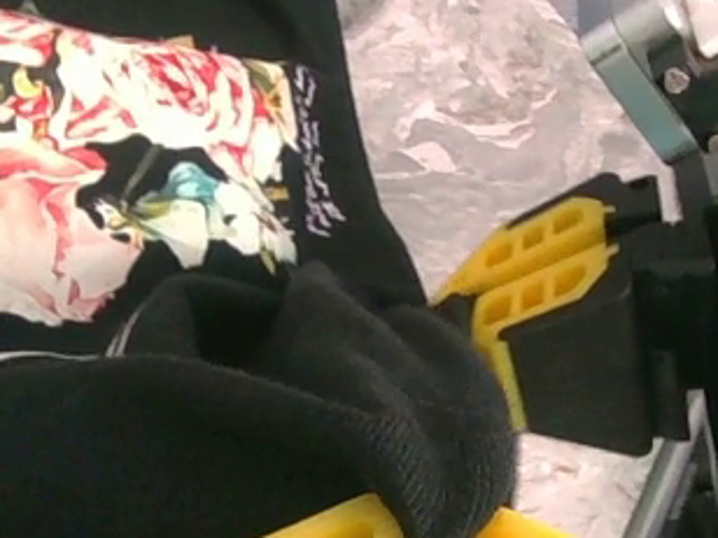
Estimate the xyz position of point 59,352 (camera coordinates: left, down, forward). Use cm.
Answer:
(8.0, 2.2, 25.1)

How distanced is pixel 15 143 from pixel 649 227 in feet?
0.57

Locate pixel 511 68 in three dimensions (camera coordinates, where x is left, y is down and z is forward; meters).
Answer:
(-0.098, -0.129, 0.576)

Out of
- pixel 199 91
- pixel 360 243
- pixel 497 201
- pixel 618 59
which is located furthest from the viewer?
pixel 497 201

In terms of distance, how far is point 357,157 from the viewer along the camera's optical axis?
0.37 m

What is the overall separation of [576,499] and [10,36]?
32.3cm

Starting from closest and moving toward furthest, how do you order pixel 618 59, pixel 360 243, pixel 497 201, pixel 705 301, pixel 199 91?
pixel 618 59 < pixel 705 301 < pixel 199 91 < pixel 360 243 < pixel 497 201

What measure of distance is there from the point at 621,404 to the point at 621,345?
2.0 centimetres

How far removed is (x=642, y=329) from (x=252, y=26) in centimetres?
25.0

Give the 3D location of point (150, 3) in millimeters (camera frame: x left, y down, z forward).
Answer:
(88, -113, 384)

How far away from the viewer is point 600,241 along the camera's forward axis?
0.825 ft

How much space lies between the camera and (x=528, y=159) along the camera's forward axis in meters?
0.54

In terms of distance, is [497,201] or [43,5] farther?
[497,201]

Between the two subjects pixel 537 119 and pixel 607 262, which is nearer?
pixel 607 262

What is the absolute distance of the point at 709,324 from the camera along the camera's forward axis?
0.744ft

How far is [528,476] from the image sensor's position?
428 mm

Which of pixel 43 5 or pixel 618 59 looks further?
pixel 43 5

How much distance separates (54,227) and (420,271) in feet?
0.71

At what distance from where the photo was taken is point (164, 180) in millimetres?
283

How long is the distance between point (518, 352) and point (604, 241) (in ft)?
0.14

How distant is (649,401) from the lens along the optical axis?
243mm

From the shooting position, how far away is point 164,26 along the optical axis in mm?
383

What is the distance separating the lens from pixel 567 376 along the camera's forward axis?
24.1cm
